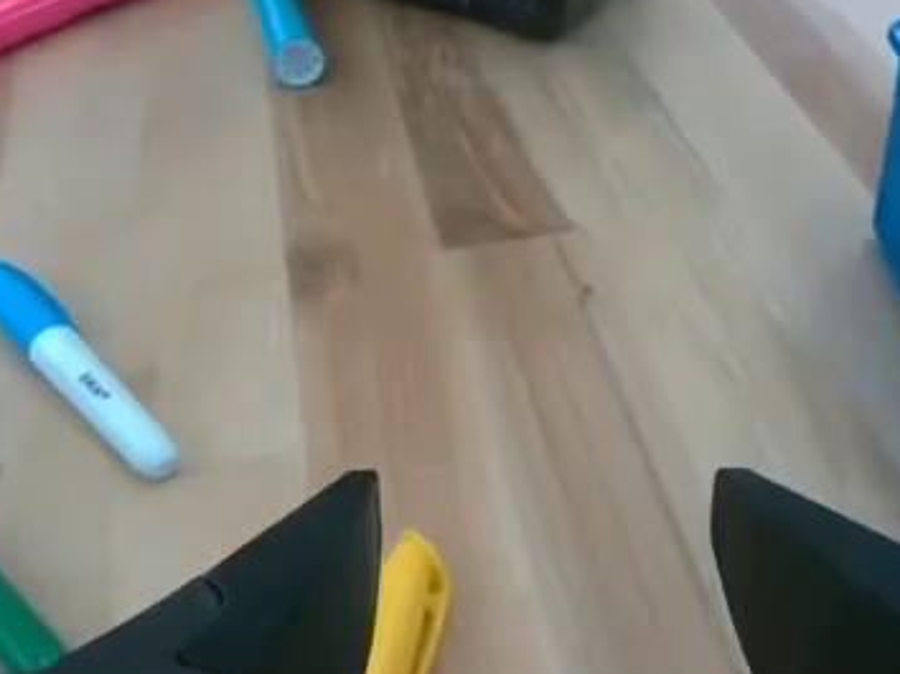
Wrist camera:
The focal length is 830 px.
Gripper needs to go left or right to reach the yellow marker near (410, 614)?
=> left
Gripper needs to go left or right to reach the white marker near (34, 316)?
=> left
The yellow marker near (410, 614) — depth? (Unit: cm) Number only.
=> 15.7
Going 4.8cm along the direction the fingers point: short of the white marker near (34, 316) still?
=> yes
